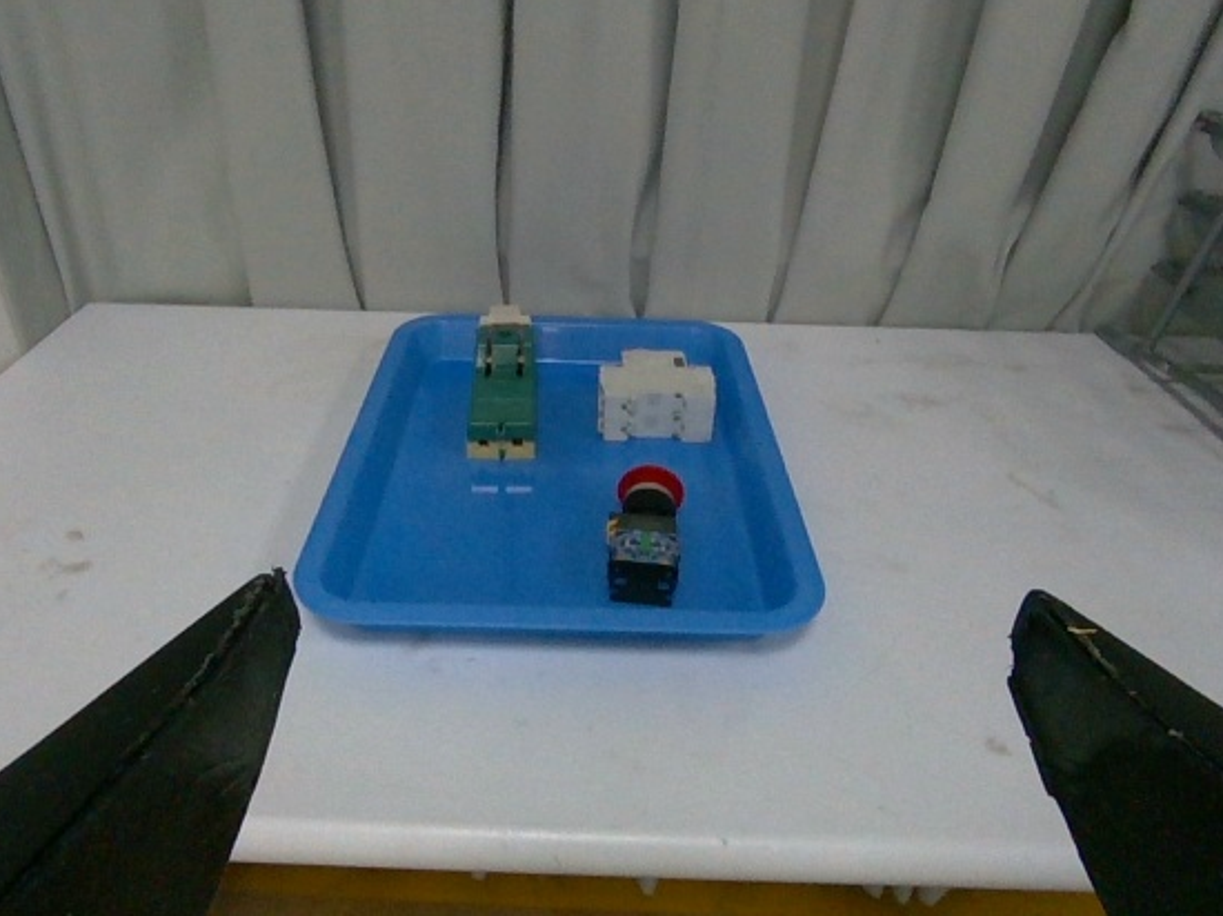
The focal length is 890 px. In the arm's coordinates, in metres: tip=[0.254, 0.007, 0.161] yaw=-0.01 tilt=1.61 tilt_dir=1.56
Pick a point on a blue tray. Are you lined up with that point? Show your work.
Blue tray: at (394, 561)
Going straight down, the gripper lands: below the image
Error right in the image ≈ -0.094 m
Error up in the image ≈ 0.309 m
Image right, in the arm's axes = (cos(yaw), sin(yaw)) = (cos(-0.01), sin(-0.01)) = (1.000, -0.010)
Image up, in the arm's axes = (-sin(yaw), cos(yaw)) = (0.010, 1.000)
Move = error right × image right + error up × image up = -0.094 × (1.000, -0.010) + 0.309 × (0.010, 1.000) = (-0.091, 0.310) m
Target = tip + move = (0.254, 0.007) + (-0.091, 0.310) = (0.163, 0.317) m
Length of the move = √((-0.091)² + 0.310²) = 0.323 m
Lined up (within 0.02 m)? 0.323 ≥ 0.02, so no
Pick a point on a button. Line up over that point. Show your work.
Button: at (648, 536)
Going straight down, the gripper lands: below the image
Error right in the image ≈ 0.041 m
Error up in the image ≈ 0.290 m
Image right, in the arm's axes = (cos(yaw), sin(yaw)) = (cos(-0.01), sin(-0.01)) = (1.000, -0.010)
Image up, in the arm's axes = (-sin(yaw), cos(yaw)) = (0.010, 1.000)
Move = error right × image right + error up × image up = 0.041 × (1.000, -0.010) + 0.290 × (0.010, 1.000) = (0.044, 0.290) m
Target = tip + move = (0.254, 0.007) + (0.044, 0.290) = (0.298, 0.297) m
Length of the move = √(0.044² + 0.290²) = 0.293 m
Already lined up (within 0.02 m)? 0.293 ≥ 0.02, so no
